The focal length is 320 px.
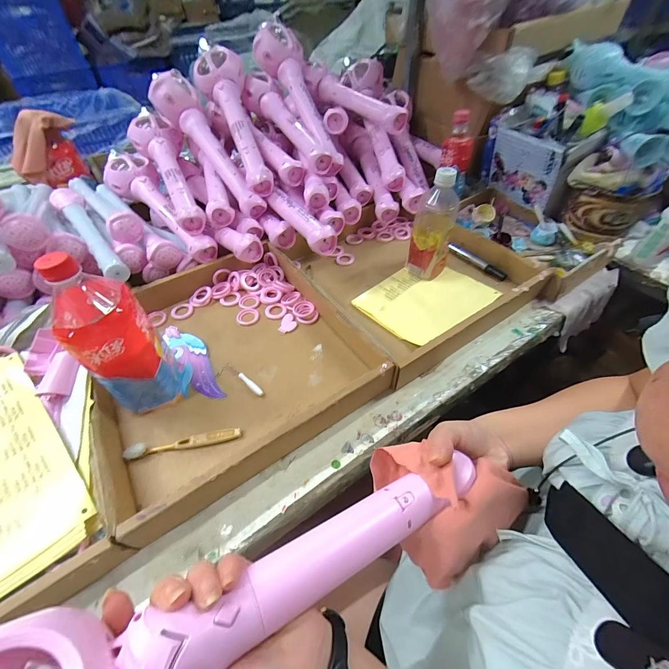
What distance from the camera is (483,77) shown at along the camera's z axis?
0.63m

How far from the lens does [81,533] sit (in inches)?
12.15

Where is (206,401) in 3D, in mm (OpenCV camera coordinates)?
(-176, 92, 441)

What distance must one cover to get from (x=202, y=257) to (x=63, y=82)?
1.70 metres

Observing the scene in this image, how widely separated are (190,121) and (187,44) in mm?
1441

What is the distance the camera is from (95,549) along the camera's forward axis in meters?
0.29

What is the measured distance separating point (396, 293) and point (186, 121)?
53.1cm

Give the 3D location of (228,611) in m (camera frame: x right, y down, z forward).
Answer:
(-0.058, 0.152, 0.175)

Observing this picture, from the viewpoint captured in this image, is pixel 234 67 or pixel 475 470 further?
pixel 234 67

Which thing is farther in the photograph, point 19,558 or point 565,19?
point 565,19

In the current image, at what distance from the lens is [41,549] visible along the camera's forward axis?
0.29 m

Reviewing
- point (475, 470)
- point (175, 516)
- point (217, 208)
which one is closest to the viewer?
point (475, 470)

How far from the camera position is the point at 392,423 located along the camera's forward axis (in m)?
0.42

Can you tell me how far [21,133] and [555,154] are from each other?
3.435 feet

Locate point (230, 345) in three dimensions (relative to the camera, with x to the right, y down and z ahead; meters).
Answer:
(-0.166, 0.018, 0.510)

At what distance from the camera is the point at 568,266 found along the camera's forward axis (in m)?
0.59

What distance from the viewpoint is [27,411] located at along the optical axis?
0.39m

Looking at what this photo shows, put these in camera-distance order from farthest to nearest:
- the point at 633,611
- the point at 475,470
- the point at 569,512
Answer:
the point at 475,470 → the point at 569,512 → the point at 633,611

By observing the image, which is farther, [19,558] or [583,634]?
[19,558]

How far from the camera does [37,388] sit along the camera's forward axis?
405 millimetres

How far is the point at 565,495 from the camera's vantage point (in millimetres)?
235

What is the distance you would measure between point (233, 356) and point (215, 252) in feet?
0.71

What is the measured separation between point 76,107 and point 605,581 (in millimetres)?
1798
